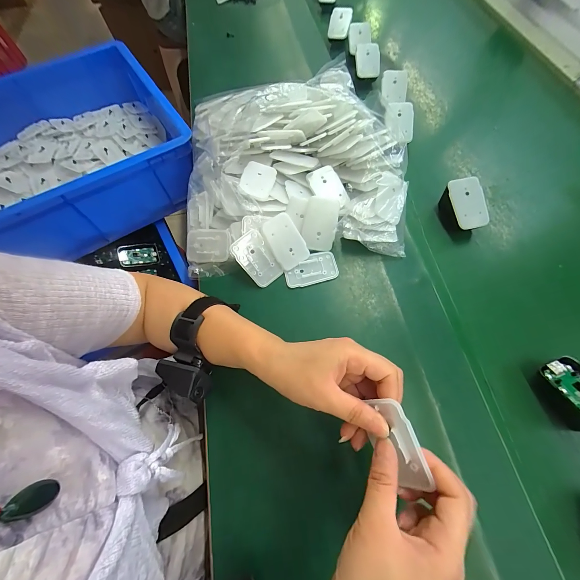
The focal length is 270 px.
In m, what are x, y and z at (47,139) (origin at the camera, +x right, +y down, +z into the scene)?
(-0.498, -0.308, 0.552)

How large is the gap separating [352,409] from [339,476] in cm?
11.1

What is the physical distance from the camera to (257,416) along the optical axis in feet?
0.974

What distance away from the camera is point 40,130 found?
559mm

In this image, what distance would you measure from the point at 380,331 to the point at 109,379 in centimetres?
28.0

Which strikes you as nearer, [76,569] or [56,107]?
[76,569]

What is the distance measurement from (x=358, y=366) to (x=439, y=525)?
10.8 cm

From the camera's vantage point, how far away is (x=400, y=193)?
35.3cm

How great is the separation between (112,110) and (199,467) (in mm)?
712

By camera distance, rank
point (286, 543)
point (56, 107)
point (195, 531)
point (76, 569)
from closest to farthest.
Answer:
point (76, 569) < point (286, 543) < point (195, 531) < point (56, 107)

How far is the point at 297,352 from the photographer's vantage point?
0.746 ft

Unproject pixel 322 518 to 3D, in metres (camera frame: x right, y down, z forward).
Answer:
(0.030, 0.213, 0.250)

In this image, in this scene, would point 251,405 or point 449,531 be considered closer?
point 449,531

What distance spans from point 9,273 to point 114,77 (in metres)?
0.586

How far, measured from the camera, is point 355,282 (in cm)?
34.7

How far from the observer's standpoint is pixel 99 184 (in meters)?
0.433

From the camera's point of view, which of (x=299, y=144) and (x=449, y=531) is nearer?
(x=449, y=531)

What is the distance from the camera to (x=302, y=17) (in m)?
0.658

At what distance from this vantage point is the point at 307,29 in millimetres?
682

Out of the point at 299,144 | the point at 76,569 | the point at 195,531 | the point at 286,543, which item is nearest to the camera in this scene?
the point at 76,569

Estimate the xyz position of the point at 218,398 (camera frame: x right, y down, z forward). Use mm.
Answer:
(-78, 119, 295)

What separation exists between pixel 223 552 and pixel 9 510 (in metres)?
0.171

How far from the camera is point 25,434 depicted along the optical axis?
170 millimetres
